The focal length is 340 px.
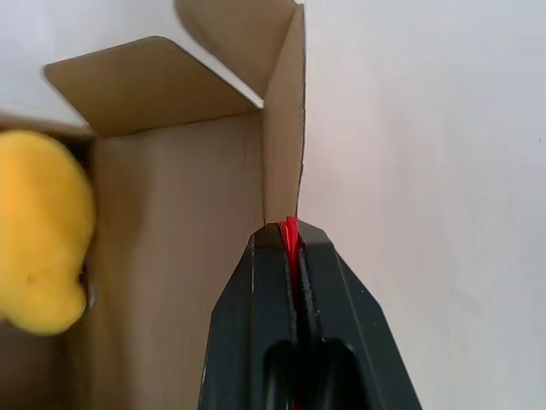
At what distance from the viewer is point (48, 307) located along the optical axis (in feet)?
0.483

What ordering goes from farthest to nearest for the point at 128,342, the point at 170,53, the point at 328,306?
the point at 128,342, the point at 170,53, the point at 328,306

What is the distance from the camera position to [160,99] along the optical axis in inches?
5.80

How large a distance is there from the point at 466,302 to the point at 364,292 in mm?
116

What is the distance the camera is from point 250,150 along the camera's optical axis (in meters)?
0.154

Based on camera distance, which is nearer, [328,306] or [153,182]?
[328,306]

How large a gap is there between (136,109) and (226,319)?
0.127 metres

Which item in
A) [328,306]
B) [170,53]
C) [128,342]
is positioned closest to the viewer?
[328,306]

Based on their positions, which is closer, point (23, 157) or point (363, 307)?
point (363, 307)

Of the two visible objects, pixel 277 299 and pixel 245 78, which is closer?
pixel 277 299

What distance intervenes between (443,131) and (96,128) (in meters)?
0.173

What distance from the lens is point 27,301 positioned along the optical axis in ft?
0.466

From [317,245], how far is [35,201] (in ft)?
0.441

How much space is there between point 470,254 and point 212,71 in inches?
5.51

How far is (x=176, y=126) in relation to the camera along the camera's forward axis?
0.548 feet

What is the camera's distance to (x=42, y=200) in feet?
0.486

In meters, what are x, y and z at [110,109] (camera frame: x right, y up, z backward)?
(-0.074, 0.044, -0.157)

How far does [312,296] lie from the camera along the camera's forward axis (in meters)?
0.063

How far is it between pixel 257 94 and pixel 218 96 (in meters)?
0.016

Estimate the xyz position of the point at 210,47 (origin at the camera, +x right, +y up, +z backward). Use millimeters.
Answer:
(-23, 63, -133)

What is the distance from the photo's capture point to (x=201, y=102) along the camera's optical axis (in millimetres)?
147

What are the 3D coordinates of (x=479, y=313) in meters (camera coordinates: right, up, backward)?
(0.096, -0.049, -0.151)

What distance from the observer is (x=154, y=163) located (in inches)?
6.74
